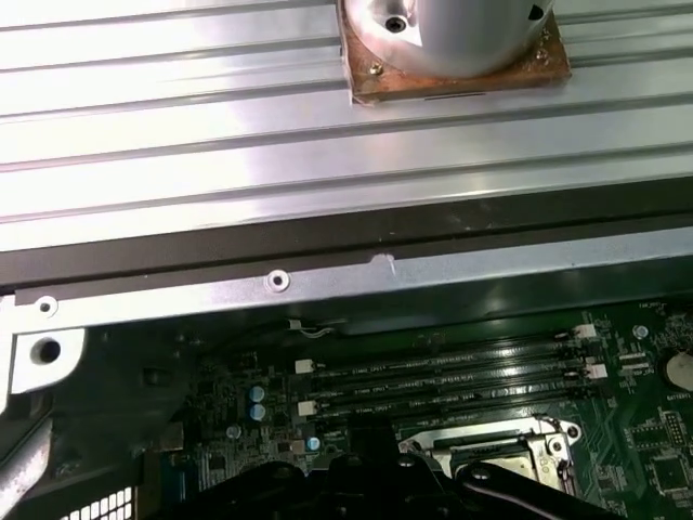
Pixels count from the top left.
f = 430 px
Q1. Camera distance of the spot at pixel (421,312)?
A1. 8.8 inches

Q2. Report the depth value at the spot at pixel (458,359).
A2. 9.2 inches

Q3. How far back from the lens is the spot at pixel (144,406)?
A3. 5.9 inches

Q4. Need to know the nearer one: the spot at pixel (588,231) or the spot at pixel (637,76).
A4. The spot at pixel (588,231)

Q5. Of the spot at pixel (201,381) and the spot at pixel (118,497), is the latter farther from the camera?
A5. No

Q6. Taking depth into account, what's the distance between the spot at pixel (144,406) and the spot at pixel (458,359)?
A6. 6.1 inches

